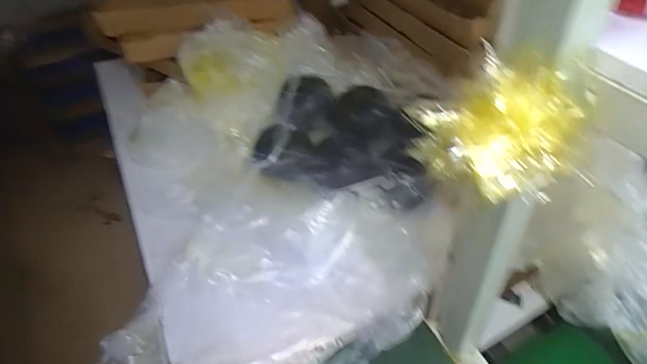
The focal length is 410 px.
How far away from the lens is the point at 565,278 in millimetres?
695

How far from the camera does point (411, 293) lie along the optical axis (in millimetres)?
675

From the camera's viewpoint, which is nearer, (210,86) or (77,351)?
(210,86)

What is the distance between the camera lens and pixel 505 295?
2.440 ft

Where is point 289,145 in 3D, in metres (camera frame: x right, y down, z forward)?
(-0.067, -0.073, 0.852)

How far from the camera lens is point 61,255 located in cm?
208.7

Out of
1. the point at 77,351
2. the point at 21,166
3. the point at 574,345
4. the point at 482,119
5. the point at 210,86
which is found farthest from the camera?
the point at 77,351

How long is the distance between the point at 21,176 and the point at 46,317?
2.255ft

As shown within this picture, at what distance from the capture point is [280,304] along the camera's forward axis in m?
0.719

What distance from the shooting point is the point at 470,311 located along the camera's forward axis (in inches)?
21.98

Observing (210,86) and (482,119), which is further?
(210,86)

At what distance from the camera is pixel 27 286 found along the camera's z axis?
6.815ft

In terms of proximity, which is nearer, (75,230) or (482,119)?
(482,119)

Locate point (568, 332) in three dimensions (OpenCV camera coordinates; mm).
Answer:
(468, 287, 742)

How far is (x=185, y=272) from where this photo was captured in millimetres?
739

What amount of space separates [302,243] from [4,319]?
199.6 centimetres

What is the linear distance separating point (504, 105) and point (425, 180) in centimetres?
46.1

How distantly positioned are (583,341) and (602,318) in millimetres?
91

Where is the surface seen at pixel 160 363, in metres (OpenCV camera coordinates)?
(-0.234, 0.264, 0.625)

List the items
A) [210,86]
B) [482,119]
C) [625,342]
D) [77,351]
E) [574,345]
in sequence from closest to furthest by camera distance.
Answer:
[482,119]
[625,342]
[574,345]
[210,86]
[77,351]

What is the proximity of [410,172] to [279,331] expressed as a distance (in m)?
0.355

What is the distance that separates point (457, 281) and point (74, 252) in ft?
6.736

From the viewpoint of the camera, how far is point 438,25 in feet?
3.322
